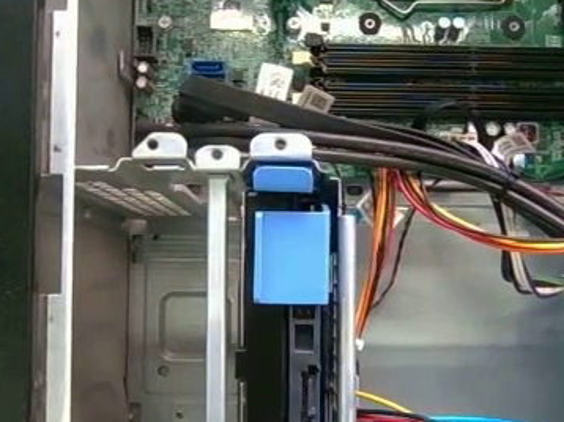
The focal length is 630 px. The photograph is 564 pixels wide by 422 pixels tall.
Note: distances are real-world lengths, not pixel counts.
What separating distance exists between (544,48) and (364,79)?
0.308ft

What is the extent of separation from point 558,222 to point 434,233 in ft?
0.309

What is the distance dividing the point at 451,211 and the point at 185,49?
0.533ft

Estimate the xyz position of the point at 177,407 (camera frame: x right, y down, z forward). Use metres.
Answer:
(-0.055, 0.102, 0.319)

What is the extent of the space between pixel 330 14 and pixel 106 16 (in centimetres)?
11.4

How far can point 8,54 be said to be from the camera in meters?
0.164

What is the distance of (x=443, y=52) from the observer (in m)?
0.321

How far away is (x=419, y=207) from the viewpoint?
254 mm

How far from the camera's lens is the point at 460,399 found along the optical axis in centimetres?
32.1

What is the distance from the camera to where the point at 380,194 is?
255 mm

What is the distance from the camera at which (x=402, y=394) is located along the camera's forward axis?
1.055 feet

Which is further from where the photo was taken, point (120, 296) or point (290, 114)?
point (120, 296)

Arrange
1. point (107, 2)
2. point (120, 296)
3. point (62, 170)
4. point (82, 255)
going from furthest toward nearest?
point (120, 296), point (107, 2), point (82, 255), point (62, 170)

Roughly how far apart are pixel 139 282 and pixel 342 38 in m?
0.165

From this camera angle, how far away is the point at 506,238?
0.237 m

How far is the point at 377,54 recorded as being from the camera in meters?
0.320

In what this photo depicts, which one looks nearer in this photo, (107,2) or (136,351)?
(107,2)

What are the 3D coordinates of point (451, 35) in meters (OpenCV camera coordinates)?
(0.088, -0.090, 0.327)

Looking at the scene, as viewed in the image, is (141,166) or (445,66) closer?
(141,166)

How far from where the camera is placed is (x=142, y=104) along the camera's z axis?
1.063ft

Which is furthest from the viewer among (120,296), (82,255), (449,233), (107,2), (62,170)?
(449,233)

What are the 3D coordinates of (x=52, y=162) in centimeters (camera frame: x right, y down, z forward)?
(-6.1, -1.3, 16.8)

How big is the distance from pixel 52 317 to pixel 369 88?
0.679ft
